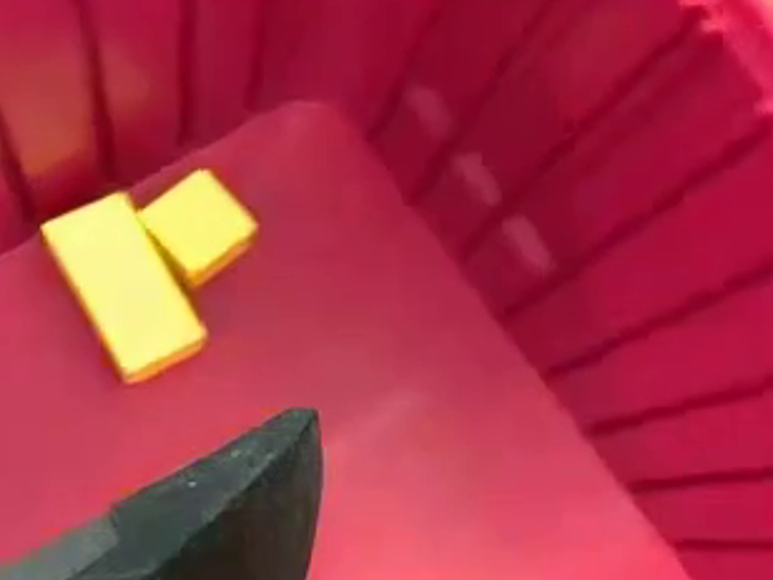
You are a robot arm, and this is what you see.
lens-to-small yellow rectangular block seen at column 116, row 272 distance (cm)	28.2
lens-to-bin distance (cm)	27.5
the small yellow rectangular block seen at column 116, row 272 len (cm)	6.4
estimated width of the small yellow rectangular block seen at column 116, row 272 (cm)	3.0
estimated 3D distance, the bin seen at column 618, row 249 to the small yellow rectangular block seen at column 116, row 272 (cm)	17.4
